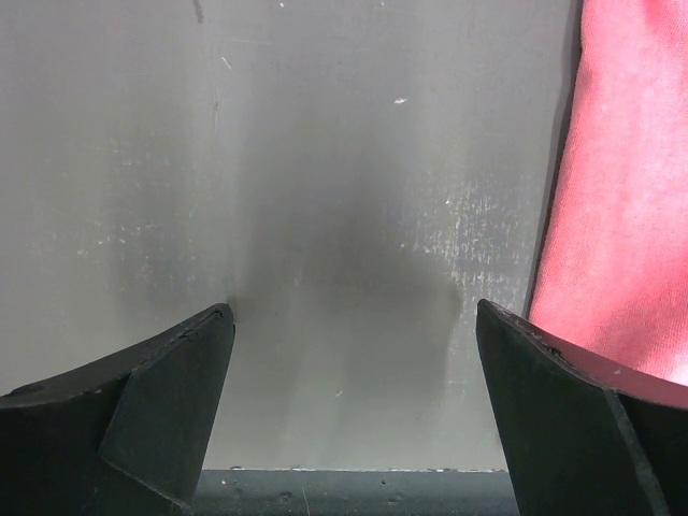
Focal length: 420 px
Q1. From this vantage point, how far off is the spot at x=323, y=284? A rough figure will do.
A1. 15 cm.

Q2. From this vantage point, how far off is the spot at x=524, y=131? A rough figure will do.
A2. 15 cm.

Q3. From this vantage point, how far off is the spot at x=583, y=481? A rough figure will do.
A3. 8 cm.

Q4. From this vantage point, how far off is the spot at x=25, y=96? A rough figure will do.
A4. 14 cm.

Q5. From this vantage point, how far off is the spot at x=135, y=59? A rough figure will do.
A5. 14 cm.

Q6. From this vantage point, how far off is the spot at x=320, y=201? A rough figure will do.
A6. 15 cm.

